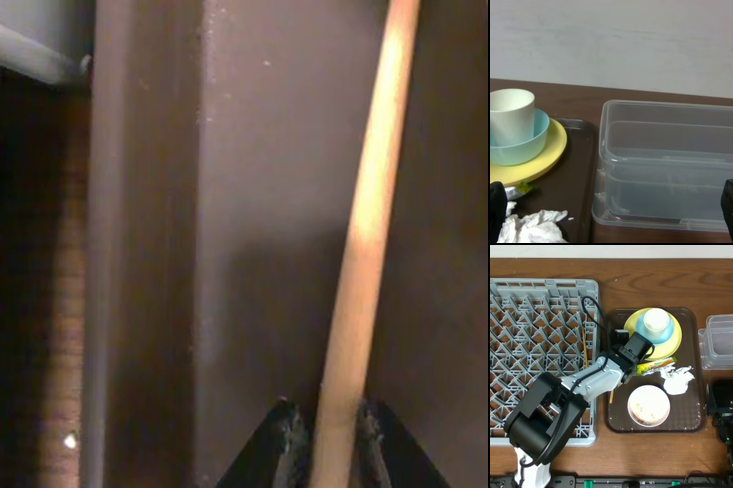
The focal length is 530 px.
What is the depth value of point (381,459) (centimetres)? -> 6.9
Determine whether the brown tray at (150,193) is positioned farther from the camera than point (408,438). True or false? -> true
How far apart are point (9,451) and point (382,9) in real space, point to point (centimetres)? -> 11.1
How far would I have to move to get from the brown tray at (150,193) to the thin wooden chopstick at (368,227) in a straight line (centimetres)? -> 3.9
